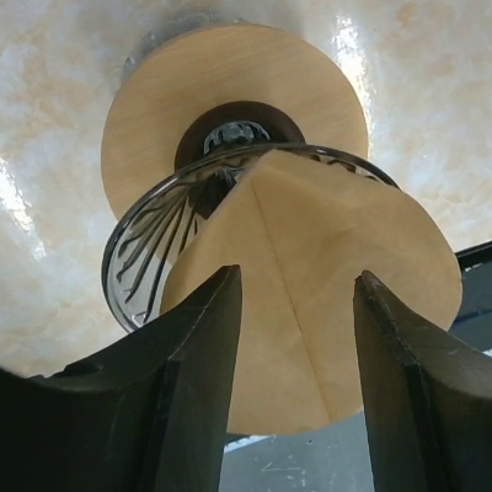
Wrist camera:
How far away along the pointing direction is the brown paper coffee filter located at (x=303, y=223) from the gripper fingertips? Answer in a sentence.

It's 0.006 meters.

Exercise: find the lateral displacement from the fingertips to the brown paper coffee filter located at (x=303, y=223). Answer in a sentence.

It comes to 0.002 meters right.

